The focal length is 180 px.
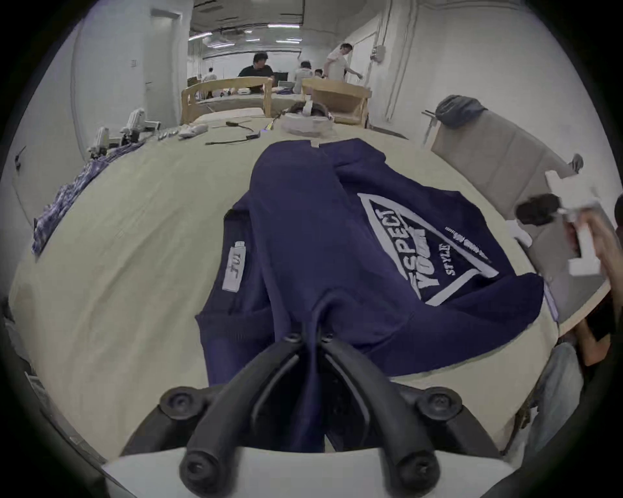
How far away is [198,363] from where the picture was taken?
0.103 m

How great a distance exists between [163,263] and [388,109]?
158.36 inches

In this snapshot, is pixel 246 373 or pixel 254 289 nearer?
pixel 246 373

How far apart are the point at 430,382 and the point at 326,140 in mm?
545

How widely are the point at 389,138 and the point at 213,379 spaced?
844 millimetres

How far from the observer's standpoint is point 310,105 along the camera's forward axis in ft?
1.565

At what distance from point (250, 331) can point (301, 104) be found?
74.2cm

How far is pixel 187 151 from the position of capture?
36.2 centimetres

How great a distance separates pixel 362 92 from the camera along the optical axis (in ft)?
3.198

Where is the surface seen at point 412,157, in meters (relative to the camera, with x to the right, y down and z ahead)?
(0.321, -0.296, 0.486)

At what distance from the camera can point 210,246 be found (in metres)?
0.174

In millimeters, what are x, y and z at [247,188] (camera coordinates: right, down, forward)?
(-94, -90, 250)

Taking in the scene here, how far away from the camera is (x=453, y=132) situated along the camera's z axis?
2.190 feet

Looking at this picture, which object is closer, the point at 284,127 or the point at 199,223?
the point at 199,223

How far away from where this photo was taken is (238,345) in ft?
0.344

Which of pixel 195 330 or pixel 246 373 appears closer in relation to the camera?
pixel 246 373

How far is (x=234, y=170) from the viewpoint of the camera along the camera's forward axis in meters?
0.288

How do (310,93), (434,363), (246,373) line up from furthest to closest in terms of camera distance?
1. (310,93)
2. (434,363)
3. (246,373)

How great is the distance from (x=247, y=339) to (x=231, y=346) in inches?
0.47

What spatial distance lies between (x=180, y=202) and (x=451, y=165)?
90.1 cm

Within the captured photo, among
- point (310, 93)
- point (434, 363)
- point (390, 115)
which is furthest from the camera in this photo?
point (390, 115)

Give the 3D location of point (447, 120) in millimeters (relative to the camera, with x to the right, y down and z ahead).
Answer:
(708, -675, 627)

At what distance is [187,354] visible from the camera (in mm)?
105
